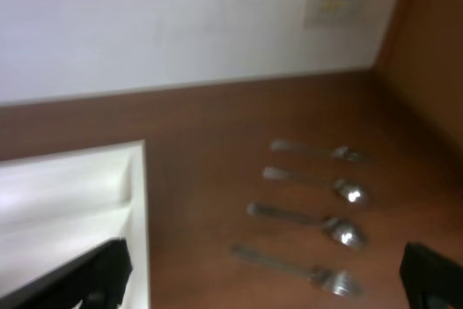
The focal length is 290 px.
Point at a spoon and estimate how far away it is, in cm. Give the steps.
Location: (334, 282)
Opposite edges: (236, 257), (361, 288)
Span in pixels = sqrt((361 - 236)^2 + (288 - 257)^2) = 129 px
Actual span: about 17.4 cm
Depth = focal length * actual span / span in pixels = 290 * 17.4 / 129 = 39.1 cm
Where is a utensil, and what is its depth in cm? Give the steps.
Location: (349, 190)
Opposite edges: (264, 167), (365, 196)
Span in pixels = sqrt((365 - 264)^2 + (196 - 167)^2) = 105 px
Actual span: about 18.0 cm
Depth = focal length * actual span / span in pixels = 290 * 18.0 / 105 = 49.7 cm
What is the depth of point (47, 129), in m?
0.543
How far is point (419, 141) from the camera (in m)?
0.594
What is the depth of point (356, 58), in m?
0.763
